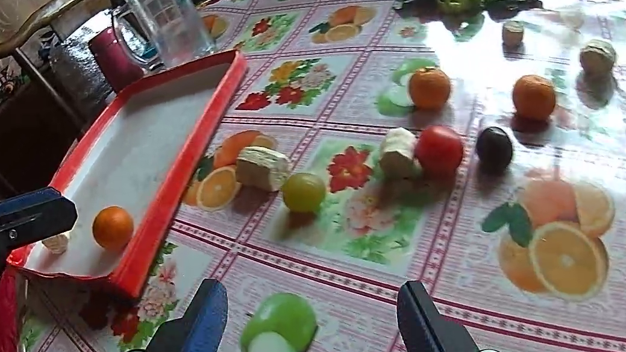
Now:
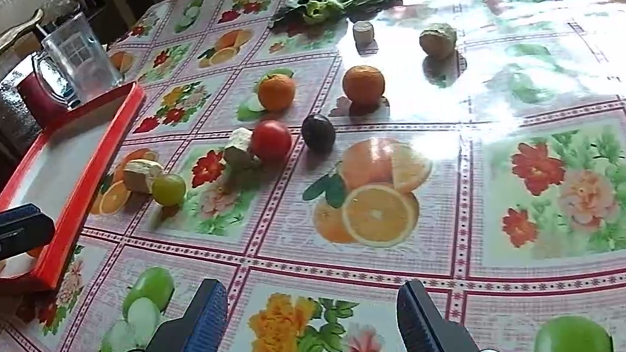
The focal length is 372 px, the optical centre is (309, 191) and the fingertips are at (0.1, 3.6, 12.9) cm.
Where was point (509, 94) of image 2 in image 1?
out of view
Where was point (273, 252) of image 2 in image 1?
[452, 295]
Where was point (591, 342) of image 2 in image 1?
out of view
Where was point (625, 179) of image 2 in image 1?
out of view
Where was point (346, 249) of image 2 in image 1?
[537, 300]
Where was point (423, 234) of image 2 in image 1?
[613, 290]
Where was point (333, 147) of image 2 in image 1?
[508, 168]
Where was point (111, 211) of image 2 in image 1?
[214, 205]
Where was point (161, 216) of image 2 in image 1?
[288, 223]
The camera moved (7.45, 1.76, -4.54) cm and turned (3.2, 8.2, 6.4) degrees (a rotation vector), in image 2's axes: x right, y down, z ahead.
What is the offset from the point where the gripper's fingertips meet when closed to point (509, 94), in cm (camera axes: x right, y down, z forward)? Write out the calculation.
Match in image 1: out of view, so can't triangulate
Depth: about 24.6 cm
Right of the camera: about 15.1 cm
Down from the camera: about -7.3 cm
From the fingertips = (right, down, depth) - fingertips = (15.1, -7.3, 24.6) - (0.1, 3.6, 12.9) = (15.0, -10.9, 11.7) cm
Is that point where the fingertips would close? no
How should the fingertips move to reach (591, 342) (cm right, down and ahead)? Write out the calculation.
Match in image 1: out of view, so can't triangulate
Depth: about 12.2 cm
Right of the camera: about 12.8 cm
Down from the camera: about 6.8 cm
From the fingertips = (right, down, depth) - fingertips = (12.8, 6.8, 12.2) - (0.1, 3.6, 12.9) = (12.7, 3.2, -0.7) cm
Is that point where the fingertips would close? no
